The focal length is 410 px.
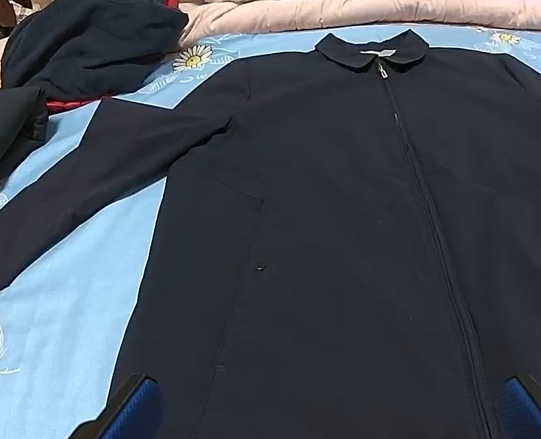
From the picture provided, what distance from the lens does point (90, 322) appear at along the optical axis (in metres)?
0.333

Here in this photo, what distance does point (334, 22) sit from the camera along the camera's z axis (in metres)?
0.663

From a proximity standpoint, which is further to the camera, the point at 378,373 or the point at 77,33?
the point at 77,33

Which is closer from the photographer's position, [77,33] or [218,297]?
[218,297]

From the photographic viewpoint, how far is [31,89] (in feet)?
1.722

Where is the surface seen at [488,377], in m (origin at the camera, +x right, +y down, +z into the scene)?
(0.144, 0.104, 0.224)

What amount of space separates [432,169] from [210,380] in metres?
0.280

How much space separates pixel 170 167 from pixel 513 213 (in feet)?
1.187

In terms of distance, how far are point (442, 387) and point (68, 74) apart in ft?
2.296

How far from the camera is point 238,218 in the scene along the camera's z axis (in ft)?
1.233

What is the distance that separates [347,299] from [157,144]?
0.962ft

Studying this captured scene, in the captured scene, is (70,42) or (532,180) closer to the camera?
(532,180)

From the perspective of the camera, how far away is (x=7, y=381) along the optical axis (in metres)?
0.302

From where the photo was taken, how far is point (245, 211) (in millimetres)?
380

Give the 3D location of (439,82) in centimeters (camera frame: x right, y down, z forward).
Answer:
(22.4, -19.5, 49.8)

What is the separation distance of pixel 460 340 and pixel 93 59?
66.6 cm

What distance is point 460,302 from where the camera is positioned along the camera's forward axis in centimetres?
26.7

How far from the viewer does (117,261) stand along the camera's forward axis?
0.376 meters

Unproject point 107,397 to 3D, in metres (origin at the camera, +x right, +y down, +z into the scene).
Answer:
(-0.135, 0.136, 0.280)

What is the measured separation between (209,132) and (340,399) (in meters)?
0.341

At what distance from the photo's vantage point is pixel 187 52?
68.3 cm

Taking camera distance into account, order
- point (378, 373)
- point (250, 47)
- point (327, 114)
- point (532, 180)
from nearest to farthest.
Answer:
point (378, 373) < point (532, 180) < point (327, 114) < point (250, 47)

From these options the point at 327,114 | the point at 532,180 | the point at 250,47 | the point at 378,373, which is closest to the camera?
the point at 378,373
